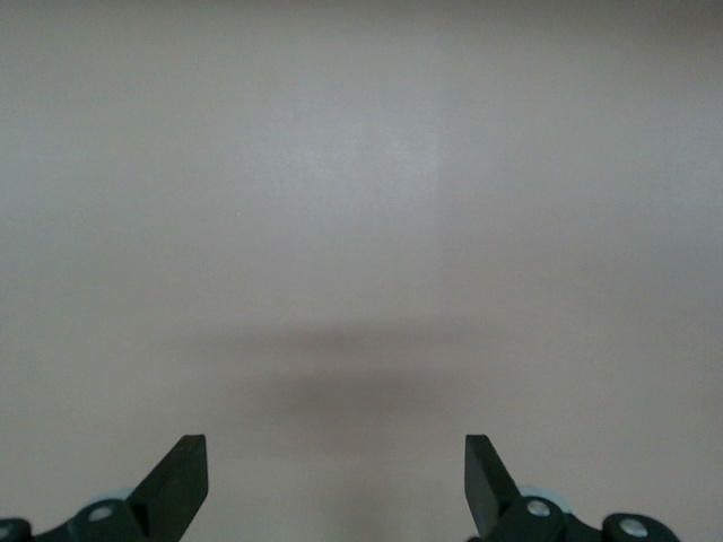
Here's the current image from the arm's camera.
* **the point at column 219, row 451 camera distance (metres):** 0.63
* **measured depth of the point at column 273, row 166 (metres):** 0.59
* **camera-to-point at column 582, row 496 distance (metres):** 0.65
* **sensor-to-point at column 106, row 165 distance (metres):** 0.58
